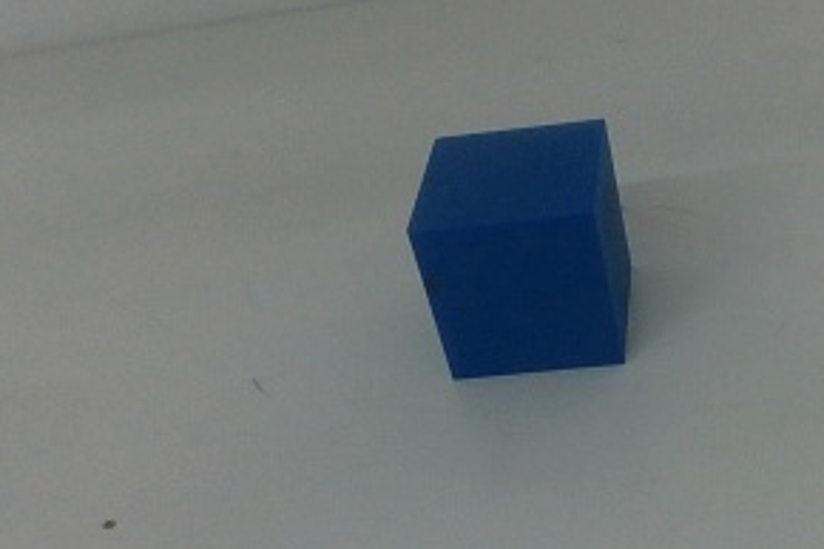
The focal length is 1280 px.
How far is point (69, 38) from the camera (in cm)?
63.9
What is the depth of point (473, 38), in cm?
56.4
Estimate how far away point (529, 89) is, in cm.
51.4
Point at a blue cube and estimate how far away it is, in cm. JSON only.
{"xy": [518, 228], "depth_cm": 33.3}
